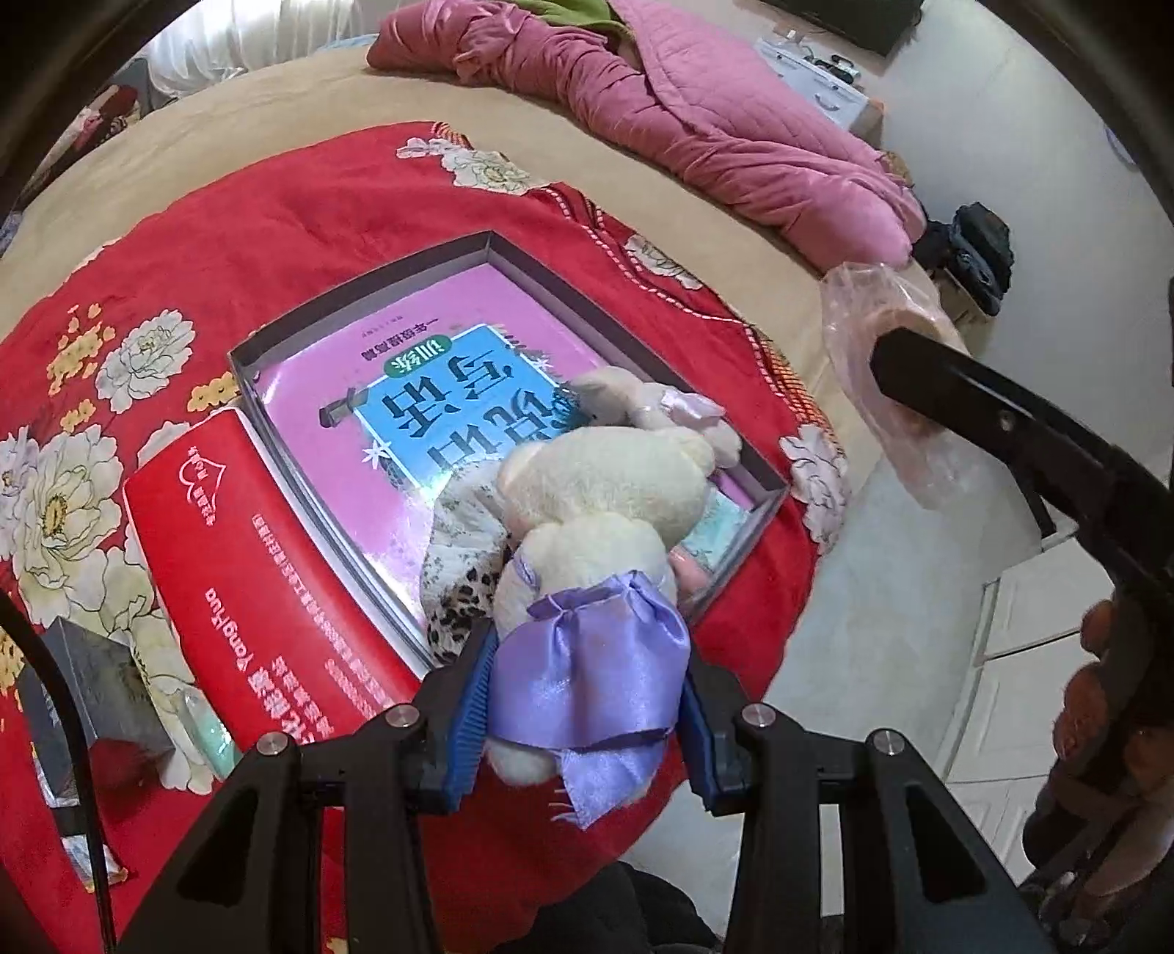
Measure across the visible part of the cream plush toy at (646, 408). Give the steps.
Physical size ≈ 10.5 cm
Endpoints: (569, 381), (740, 441)
Apparent size = sqrt((740 - 569)^2 + (441 - 381)^2) = 181 px
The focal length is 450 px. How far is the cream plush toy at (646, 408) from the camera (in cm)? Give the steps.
Depth = focal length * physical size / apparent size = 450 * 10.5 / 181 = 26.1 cm
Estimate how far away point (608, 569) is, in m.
0.099
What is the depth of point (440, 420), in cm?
25.6
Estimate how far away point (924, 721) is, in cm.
85.4
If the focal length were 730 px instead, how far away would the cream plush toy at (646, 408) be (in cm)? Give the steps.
Depth = focal length * physical size / apparent size = 730 * 10.5 / 181 = 42.3 cm
